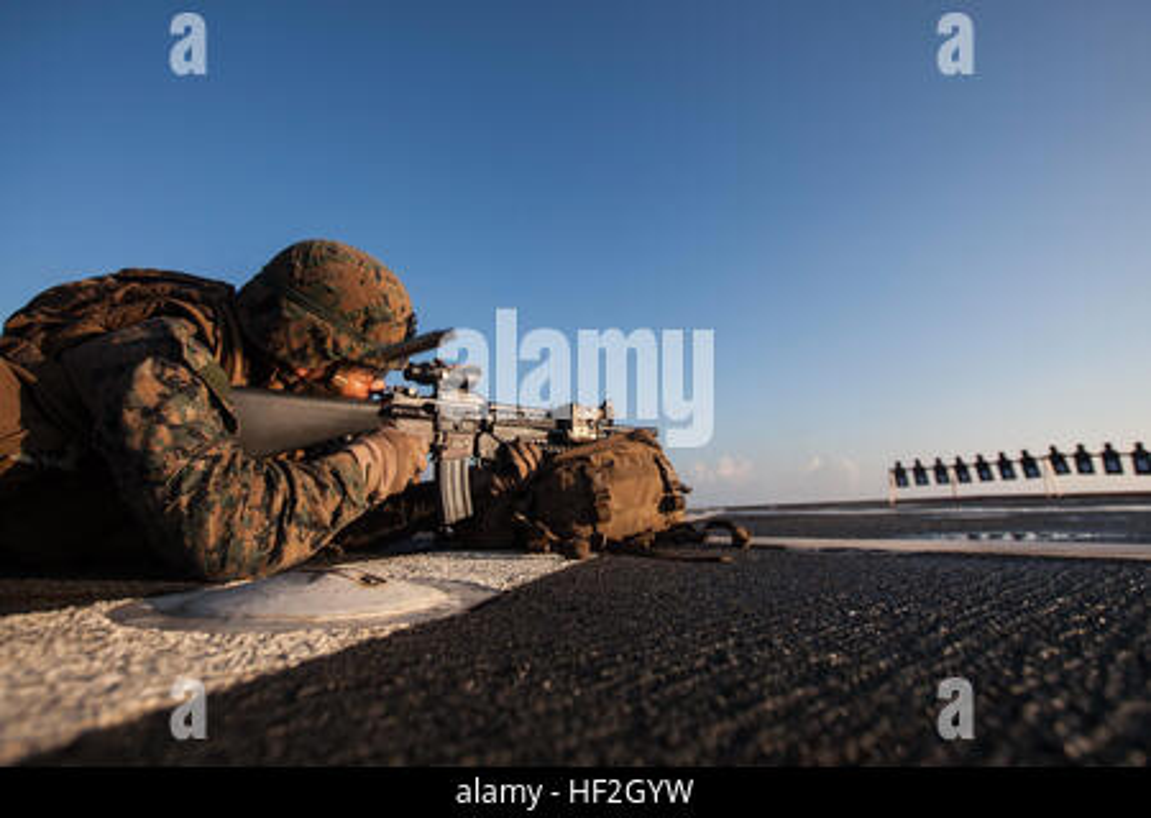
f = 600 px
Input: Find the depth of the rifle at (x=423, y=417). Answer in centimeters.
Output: 100.1 centimetres
